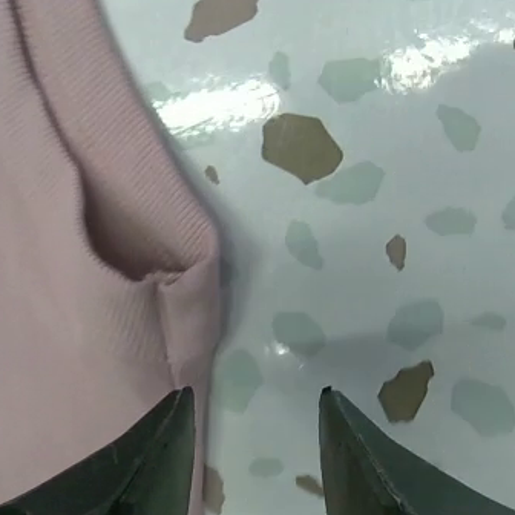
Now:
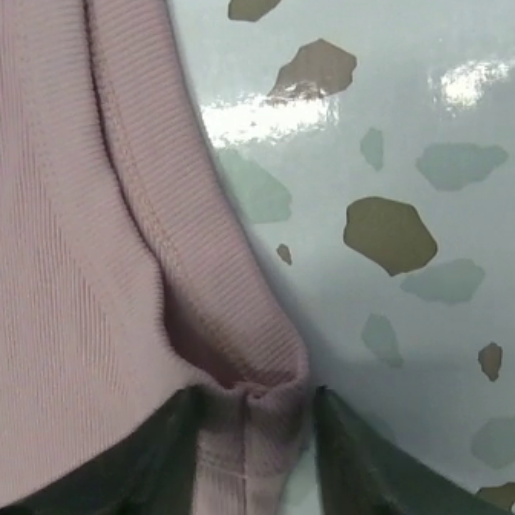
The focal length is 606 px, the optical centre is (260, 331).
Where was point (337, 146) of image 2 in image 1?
[250, 71]
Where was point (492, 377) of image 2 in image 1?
[399, 267]
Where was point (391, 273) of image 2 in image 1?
[305, 182]
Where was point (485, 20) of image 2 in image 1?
out of view
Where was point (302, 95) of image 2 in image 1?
[216, 28]
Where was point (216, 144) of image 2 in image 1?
[144, 79]
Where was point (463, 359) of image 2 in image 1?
[373, 253]
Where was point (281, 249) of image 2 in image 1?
[208, 170]
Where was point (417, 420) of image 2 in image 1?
[340, 315]
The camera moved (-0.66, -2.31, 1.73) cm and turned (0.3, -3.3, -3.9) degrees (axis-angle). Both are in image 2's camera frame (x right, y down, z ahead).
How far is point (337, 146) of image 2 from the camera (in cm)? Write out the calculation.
Same point in image 1: (250, 71)
Lens distortion: small
With the camera's turn undone = (250, 71) rotated by (-0.3, 3.3, 3.9) degrees = (302, 75)
Parallax in y = 75 - 146 = -71 px
Pixels from centre = 75 - 331 = -256 px
Depth = (focal length * move down - pixels from centre * move ahead) / parallax = (606 * (-2.31) - (-256) * 1.73) / (-71) = (-1399.86 - (-442.88)) / (-71) = -956.98 / (-71) = 13.5 cm
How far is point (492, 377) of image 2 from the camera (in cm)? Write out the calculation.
Same point in image 1: (399, 267)
Lens distortion: small
With the camera's turn undone = (399, 267) rotated by (-0.3, 3.3, 3.9) degrees = (440, 280)
Parallax in y = 280 - 377 = -97 px
Pixels from centre = 280 - 331 = -51 px
Depth = (focal length * move down - pixels from centre * move ahead) / parallax = (606 * (-2.31) - (-51) * 1.73) / (-97) = (-1399.86 - (-88.23)) / (-97) = -1311.63 / (-97) = 13.5 cm
